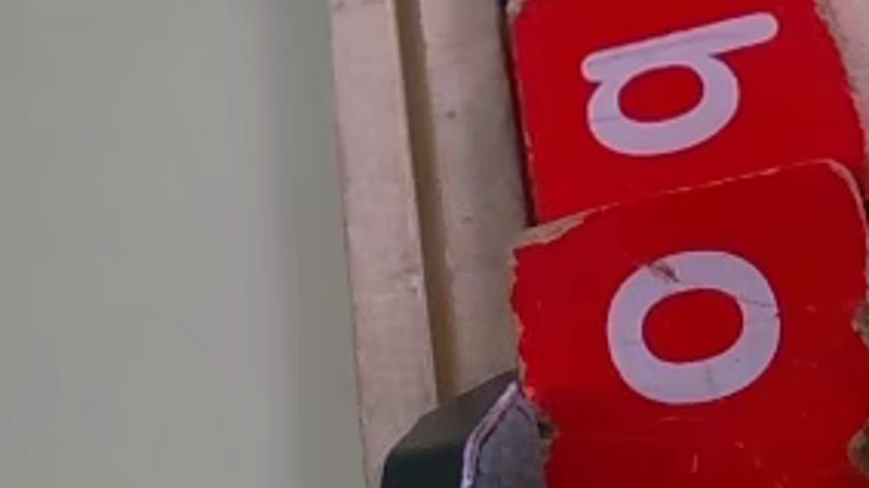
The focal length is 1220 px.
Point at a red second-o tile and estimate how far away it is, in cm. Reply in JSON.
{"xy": [677, 62], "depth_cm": 11.8}
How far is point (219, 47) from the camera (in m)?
0.14
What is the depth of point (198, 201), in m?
0.13
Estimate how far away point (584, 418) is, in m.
0.10
